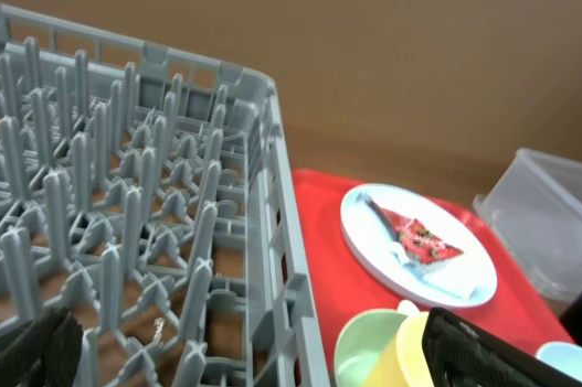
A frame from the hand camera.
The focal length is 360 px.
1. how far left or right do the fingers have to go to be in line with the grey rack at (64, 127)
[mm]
Maybe 202 mm left.
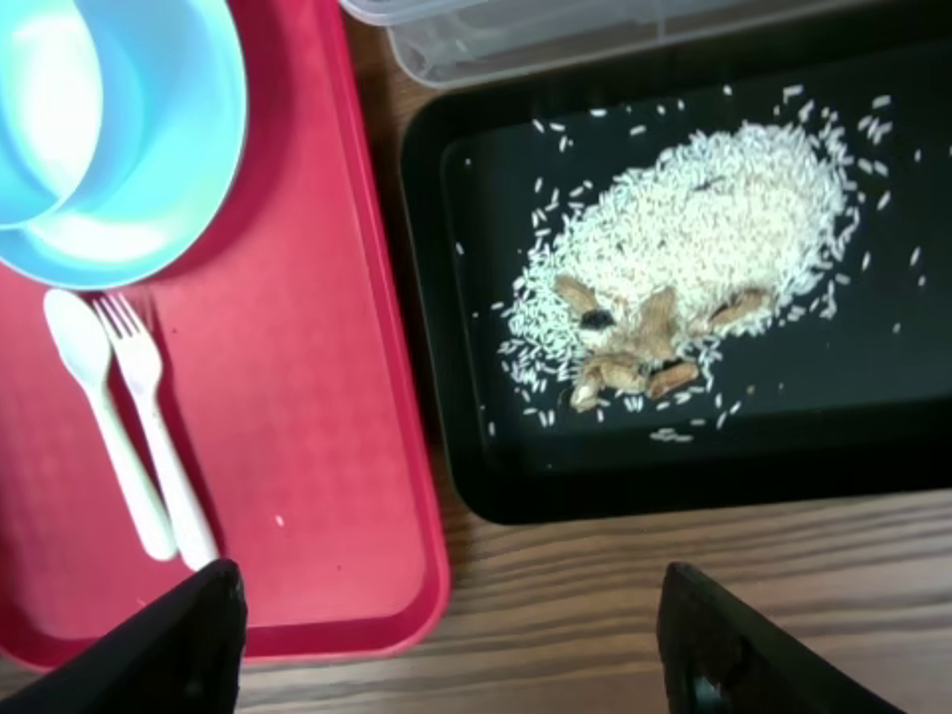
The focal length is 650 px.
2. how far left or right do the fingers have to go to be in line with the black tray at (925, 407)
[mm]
Maybe 209 mm right.
